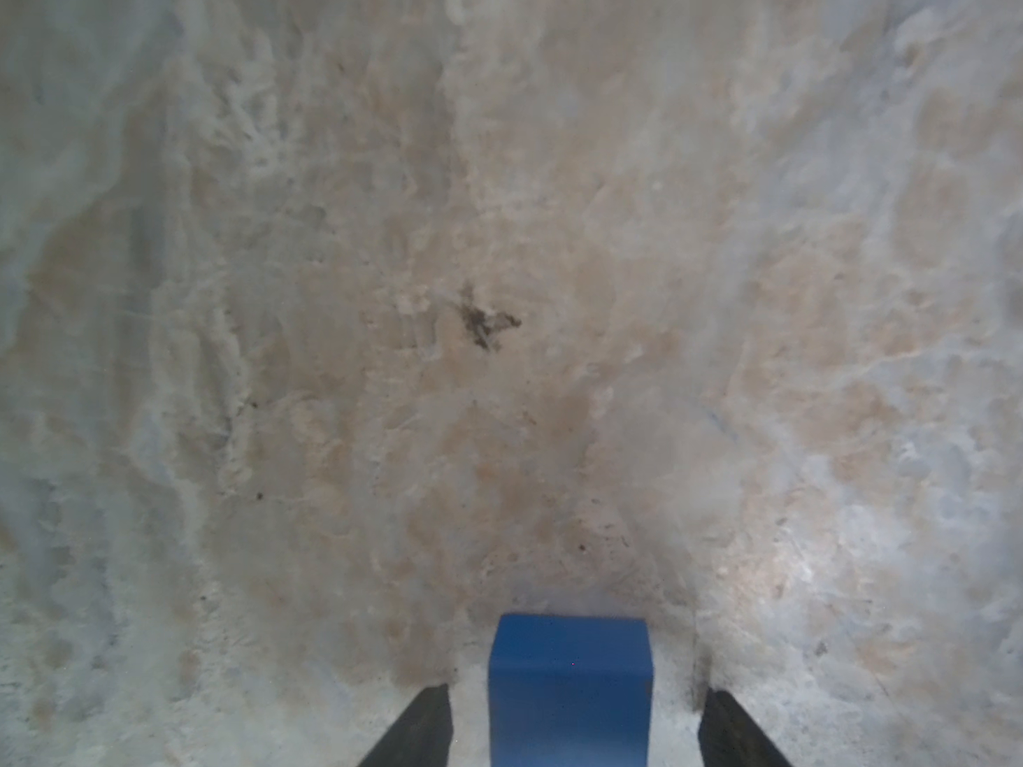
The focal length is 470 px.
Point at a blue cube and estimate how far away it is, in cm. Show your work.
Position in the image: (569, 668)
Edges: (489, 702), (650, 711)
Apparent size = √((650 - 489)² + (711 - 702)²) = 161 px
Real size ≈ 3.0 cm
Depth = focal length · real size / apparent size = 470 · 3.0 / 161 = 8.8 cm
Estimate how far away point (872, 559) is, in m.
0.092
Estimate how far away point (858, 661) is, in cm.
9.8
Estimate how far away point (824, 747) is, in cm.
10.5
